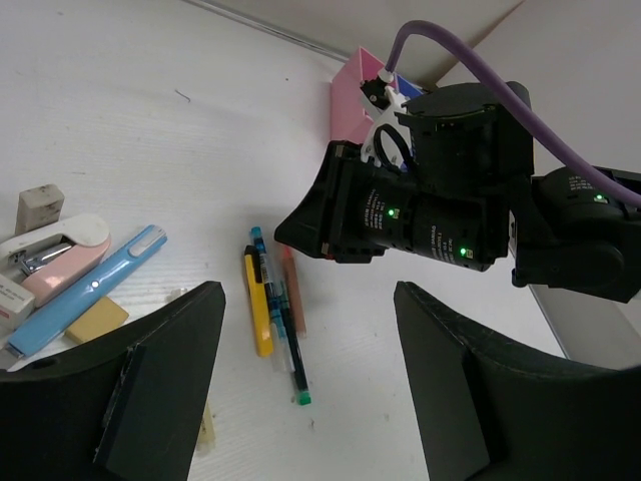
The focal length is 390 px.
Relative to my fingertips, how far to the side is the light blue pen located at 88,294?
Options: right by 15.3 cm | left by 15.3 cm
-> left by 15.3 cm
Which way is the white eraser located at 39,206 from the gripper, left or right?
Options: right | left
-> left
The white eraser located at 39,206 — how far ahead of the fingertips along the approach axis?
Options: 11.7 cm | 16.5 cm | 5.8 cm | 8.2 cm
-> 8.2 cm
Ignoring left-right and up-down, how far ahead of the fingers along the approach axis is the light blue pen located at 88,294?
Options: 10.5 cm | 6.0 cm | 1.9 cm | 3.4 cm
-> 6.0 cm
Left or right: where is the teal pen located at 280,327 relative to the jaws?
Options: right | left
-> left
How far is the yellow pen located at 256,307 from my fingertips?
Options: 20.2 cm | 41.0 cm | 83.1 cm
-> 20.2 cm
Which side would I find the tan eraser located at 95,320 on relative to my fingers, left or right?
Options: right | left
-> left
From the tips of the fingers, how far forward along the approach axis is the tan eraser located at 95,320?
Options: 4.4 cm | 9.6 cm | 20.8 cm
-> 4.4 cm
